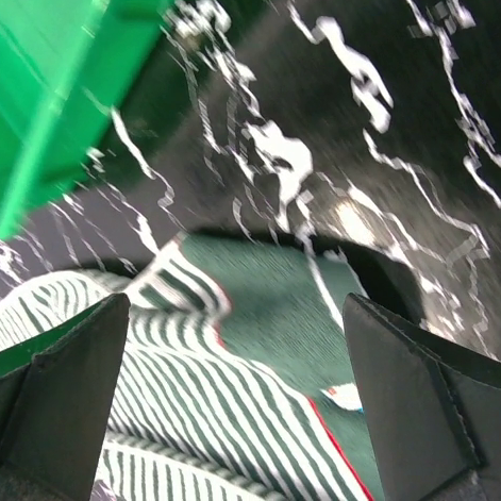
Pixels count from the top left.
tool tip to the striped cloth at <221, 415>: 8 inches
